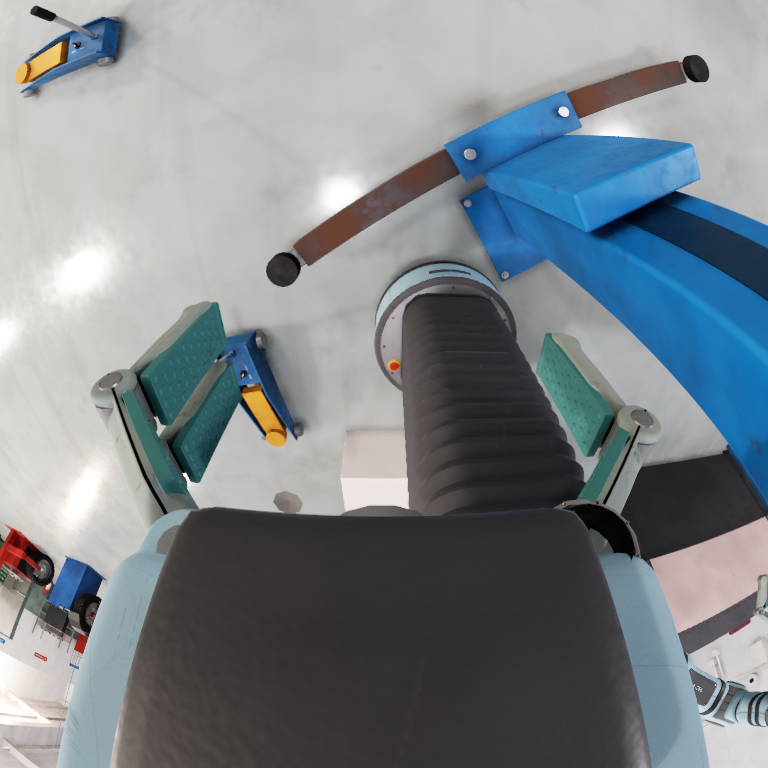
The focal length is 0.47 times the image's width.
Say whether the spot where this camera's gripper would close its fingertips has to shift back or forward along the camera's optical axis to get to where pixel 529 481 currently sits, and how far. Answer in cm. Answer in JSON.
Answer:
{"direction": "forward", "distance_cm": 38.4}

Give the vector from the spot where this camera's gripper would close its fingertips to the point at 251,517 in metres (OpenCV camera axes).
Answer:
(-0.010, 0.022, -0.109)

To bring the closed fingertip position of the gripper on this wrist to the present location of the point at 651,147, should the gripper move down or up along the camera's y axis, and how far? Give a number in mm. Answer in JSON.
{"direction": "up", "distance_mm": 431}

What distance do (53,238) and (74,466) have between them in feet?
6.386

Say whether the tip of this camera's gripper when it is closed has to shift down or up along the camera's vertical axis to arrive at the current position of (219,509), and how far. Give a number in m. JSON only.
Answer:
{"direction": "down", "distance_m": 0.022}

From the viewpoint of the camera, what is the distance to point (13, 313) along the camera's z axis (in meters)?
1.319

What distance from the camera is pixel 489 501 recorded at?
19.58 inches

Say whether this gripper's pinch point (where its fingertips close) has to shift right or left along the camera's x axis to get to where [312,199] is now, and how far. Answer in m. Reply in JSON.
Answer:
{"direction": "left", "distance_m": 0.252}

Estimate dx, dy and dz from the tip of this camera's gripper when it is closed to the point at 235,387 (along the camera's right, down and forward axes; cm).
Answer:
(-6.1, 1.4, 0.6)

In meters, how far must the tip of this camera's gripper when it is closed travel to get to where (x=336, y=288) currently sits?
1.279

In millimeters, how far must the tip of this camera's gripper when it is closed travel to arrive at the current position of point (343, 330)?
1351

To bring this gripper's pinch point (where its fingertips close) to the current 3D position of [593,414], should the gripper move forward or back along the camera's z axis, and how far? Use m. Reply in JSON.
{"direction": "back", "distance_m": 0.038}

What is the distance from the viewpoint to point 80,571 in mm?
3526

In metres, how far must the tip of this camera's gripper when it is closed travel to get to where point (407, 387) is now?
0.799

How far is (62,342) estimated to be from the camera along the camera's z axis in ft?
4.777

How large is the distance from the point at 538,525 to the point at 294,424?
1772mm

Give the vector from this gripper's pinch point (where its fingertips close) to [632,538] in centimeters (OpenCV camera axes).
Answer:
(3.7, 3.6, -9.0)

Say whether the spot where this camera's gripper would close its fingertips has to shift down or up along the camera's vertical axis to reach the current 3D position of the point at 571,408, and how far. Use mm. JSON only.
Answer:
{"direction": "down", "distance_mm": 20}

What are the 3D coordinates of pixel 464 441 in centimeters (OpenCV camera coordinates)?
(13.5, 9.6, 58.8)

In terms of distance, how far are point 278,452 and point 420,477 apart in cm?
144.6
